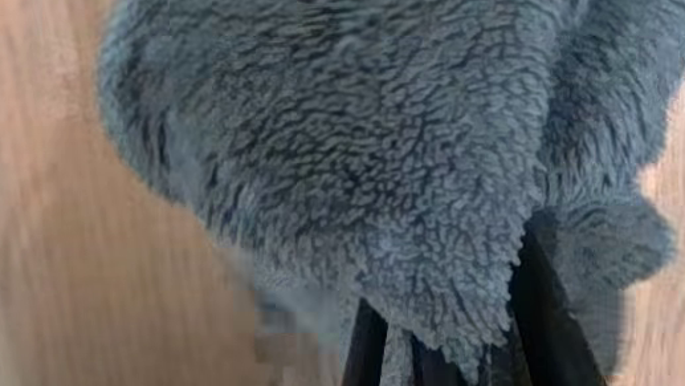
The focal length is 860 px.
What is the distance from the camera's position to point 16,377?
1.664ft

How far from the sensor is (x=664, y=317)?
481mm

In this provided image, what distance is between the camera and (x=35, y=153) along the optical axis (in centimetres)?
46.1

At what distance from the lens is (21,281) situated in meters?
0.486

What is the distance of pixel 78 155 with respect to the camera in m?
0.461

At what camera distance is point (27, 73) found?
1.467ft

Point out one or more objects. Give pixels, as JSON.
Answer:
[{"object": "fuzzy grey-blue cloth", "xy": [421, 47]}]

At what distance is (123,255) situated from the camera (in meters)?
0.478
